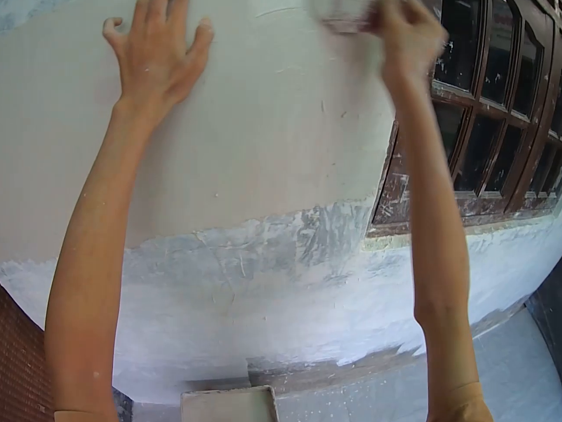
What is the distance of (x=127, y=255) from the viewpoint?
0.407 metres

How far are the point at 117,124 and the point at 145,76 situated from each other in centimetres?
5.3

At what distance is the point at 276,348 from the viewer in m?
0.739

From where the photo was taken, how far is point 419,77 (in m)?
0.206

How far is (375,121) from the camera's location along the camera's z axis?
344 mm

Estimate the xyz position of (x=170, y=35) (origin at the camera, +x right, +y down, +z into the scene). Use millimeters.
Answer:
(-100, -168, 197)

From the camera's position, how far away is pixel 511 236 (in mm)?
623

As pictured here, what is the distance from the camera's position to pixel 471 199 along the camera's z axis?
1.722 ft

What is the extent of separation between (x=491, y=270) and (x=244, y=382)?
1.045 metres

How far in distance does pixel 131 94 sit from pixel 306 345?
0.798 m

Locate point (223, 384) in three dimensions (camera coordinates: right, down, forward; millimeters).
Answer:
(-227, 725, 928)

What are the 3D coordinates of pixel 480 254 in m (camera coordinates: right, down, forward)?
(0.613, 0.125, 0.641)

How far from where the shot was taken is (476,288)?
802mm

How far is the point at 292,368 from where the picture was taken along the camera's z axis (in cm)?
89.6

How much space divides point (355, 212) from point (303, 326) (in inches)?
14.91

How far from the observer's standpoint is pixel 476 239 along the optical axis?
568 millimetres

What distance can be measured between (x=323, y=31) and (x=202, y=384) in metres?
1.203
